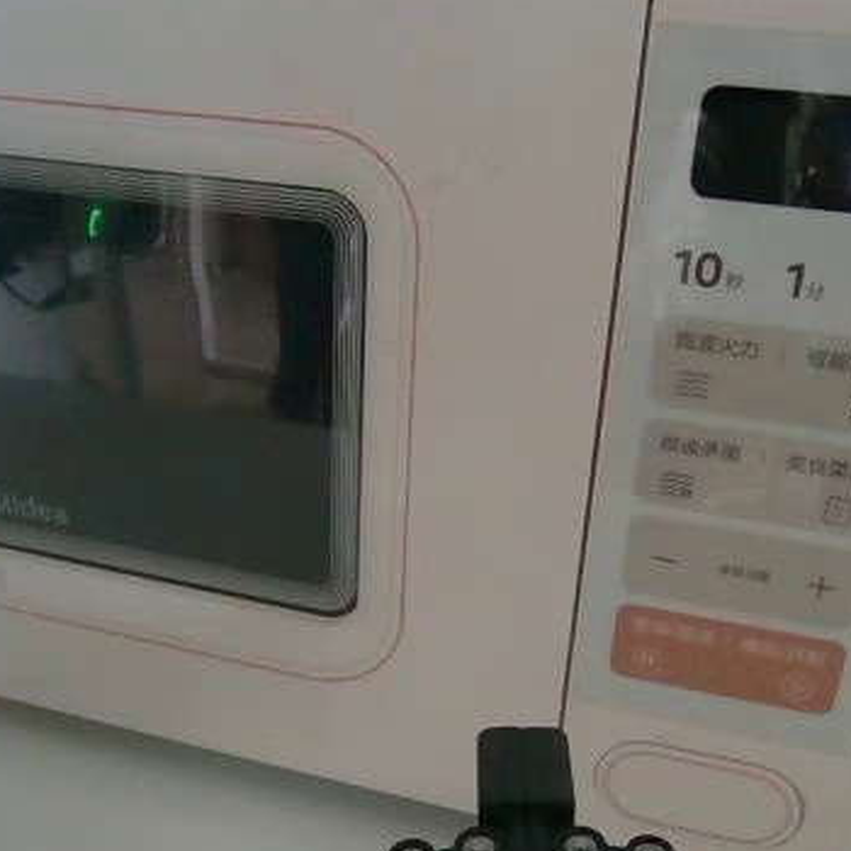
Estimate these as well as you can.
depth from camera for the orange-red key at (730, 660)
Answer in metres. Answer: Estimated at 0.250 m.
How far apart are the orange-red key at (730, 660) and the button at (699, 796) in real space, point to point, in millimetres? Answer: Close to 46 mm.
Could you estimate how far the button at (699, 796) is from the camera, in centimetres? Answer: Around 26.7 cm.
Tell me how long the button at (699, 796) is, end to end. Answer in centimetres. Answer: It measures roughly 5.7 cm.
